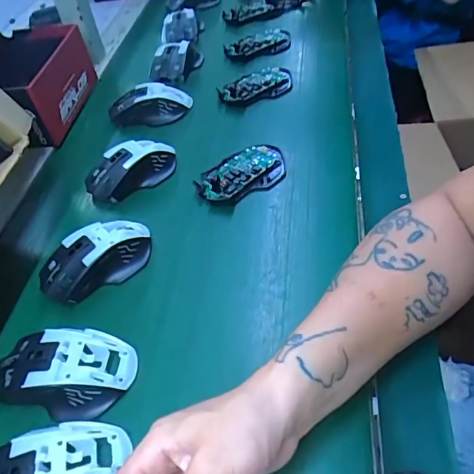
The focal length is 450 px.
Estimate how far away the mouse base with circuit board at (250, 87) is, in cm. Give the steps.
Opposite edges: (218, 97), (292, 78)
True size ≈ 11.0 cm
Size in the image = √((292 − 218)² + (97 − 78)²) = 76 px
Distance = focal length × true size / size in the image = 450 × 11.0 / 76 = 65.1 cm
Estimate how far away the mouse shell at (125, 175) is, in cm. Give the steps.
Opposite edges: (86, 188), (175, 150)
True size ≈ 11.5 cm
Size in the image = √((175 − 86)² + (188 − 150)²) = 97 px
Distance = focal length × true size / size in the image = 450 × 11.5 / 97 = 53.4 cm
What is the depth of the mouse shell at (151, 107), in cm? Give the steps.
Opposite edges: (109, 107), (192, 107)
True size ≈ 11.4 cm
Size in the image = 192 − 109 = 83 px
Distance = focal length × true size / size in the image = 450 × 11.4 / 83 = 61.8 cm
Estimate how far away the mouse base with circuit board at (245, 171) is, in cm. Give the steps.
Opposite edges: (198, 194), (283, 157)
True size ≈ 10.7 cm
Size in the image = √((283 − 198)² + (194 − 157)²) = 93 px
Distance = focal length × true size / size in the image = 450 × 10.7 / 93 = 51.8 cm
